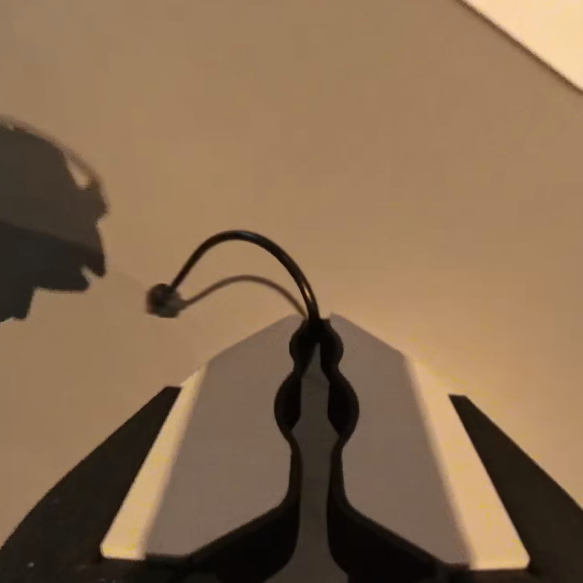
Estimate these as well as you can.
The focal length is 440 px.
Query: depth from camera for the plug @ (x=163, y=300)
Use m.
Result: 0.244
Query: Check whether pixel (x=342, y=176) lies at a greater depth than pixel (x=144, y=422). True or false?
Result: true
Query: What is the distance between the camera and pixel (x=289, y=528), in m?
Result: 0.070
